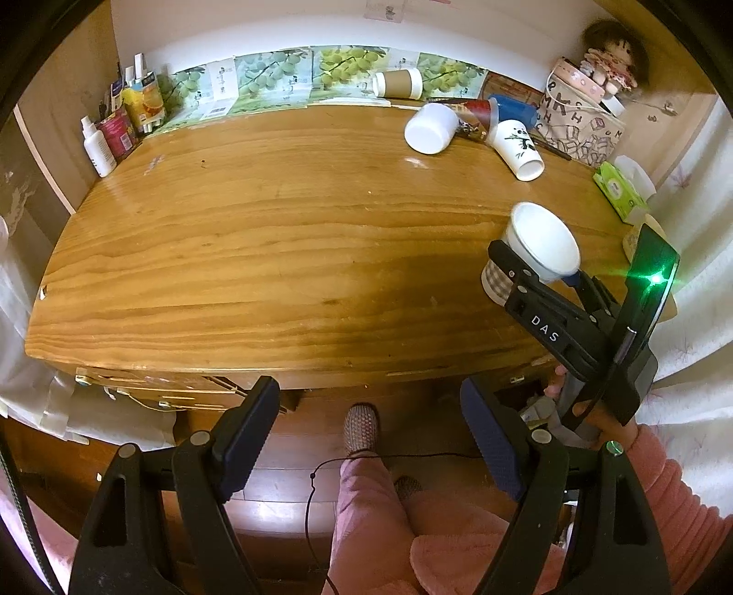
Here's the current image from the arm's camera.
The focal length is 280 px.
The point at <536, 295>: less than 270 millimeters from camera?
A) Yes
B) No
A
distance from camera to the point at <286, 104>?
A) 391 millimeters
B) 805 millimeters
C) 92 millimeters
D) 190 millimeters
A
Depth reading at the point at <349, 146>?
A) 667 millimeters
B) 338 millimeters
B
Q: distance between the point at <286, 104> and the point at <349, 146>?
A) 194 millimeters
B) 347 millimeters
A
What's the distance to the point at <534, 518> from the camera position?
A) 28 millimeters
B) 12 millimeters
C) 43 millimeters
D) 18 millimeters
C
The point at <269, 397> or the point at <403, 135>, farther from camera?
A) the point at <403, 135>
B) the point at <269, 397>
A
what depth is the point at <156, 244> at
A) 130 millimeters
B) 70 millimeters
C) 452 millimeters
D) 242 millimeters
D
